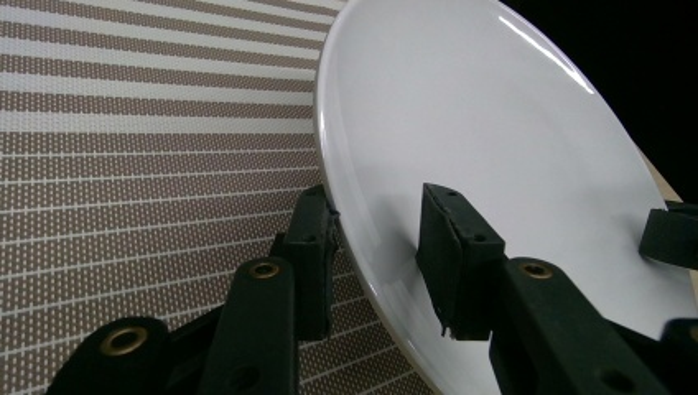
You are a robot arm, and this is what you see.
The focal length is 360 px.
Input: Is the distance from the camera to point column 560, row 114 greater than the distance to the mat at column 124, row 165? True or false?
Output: True.
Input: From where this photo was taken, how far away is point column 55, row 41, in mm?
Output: 176
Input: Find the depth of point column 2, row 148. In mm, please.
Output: 141
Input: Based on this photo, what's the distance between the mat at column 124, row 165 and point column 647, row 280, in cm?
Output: 24.8
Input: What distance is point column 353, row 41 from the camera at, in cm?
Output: 12.5
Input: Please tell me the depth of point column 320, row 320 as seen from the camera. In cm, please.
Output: 7.7
